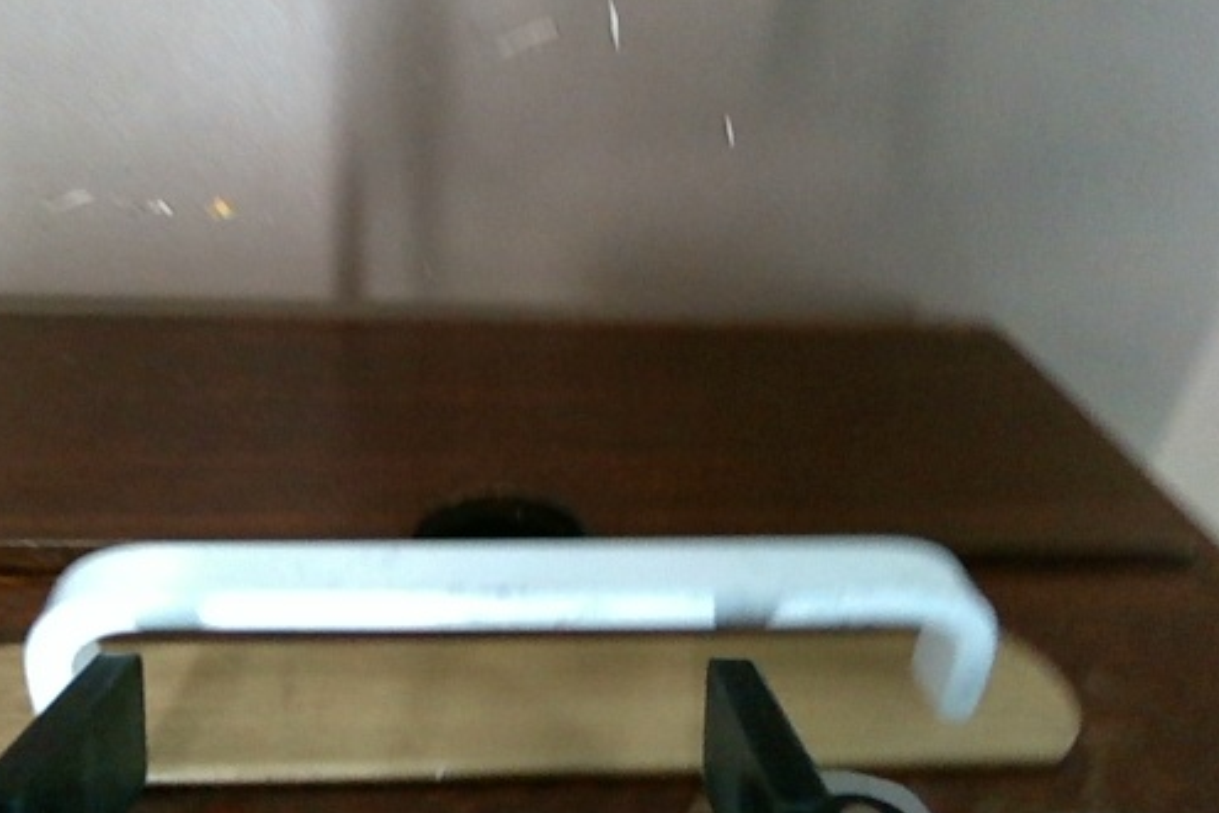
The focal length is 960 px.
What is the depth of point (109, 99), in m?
0.269
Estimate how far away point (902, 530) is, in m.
0.216
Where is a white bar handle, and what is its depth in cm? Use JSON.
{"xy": [695, 582], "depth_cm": 15.6}
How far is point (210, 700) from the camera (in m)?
0.168
